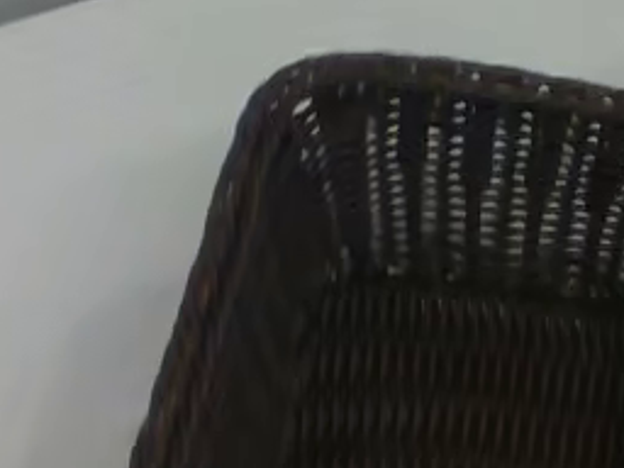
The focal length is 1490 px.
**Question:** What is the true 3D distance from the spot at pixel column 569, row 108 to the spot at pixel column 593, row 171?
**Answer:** Looks like 34 mm.

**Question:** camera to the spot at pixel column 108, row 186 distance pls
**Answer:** Roughly 659 mm.

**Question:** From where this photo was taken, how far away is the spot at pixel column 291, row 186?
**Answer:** It's about 548 mm away.

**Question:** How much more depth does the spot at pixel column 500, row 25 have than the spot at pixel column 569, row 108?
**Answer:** by 175 mm

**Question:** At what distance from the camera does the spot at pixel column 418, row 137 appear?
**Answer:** That's 559 mm.

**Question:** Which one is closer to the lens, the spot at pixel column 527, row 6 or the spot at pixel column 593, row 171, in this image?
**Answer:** That's the spot at pixel column 593, row 171.

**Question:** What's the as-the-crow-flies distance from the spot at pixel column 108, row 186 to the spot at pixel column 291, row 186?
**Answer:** About 136 mm, straight-line.

